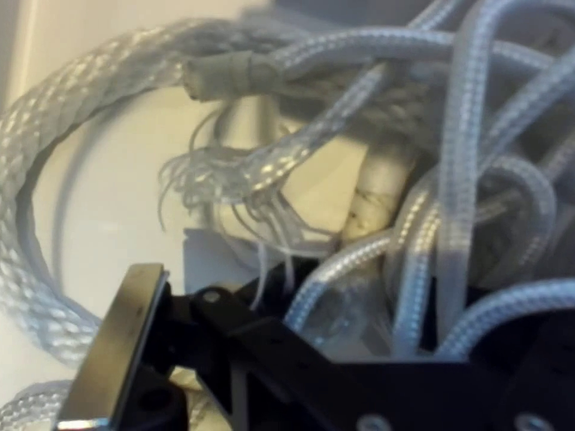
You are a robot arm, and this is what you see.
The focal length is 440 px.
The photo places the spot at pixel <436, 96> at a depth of 14 cm.
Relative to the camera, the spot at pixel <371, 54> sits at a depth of 13 cm.
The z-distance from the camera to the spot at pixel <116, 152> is 17 cm.
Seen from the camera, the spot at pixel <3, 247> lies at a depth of 17 cm.
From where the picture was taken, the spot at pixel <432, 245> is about 13 cm away.
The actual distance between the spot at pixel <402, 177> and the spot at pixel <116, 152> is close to 11 cm.
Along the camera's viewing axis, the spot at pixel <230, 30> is 14 cm out.
